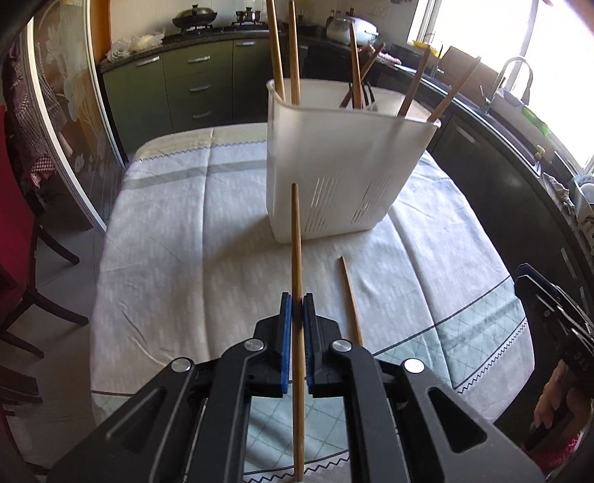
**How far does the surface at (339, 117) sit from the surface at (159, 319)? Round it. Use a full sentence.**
The surface at (159, 319) and the surface at (339, 117) are 23 centimetres apart.

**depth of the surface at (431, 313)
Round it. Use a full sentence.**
Relative to the camera, the surface at (431, 313) sits at a depth of 23 centimetres.

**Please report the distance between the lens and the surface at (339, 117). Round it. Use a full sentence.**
From where the picture was taken, the surface at (339, 117) is about 13 centimetres away.

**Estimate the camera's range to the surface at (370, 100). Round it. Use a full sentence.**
The surface at (370, 100) sits 17 centimetres from the camera.

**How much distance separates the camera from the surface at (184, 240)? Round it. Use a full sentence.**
From where the picture was taken, the surface at (184, 240) is about 24 centimetres away.

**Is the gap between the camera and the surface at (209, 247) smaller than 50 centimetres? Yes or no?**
Yes

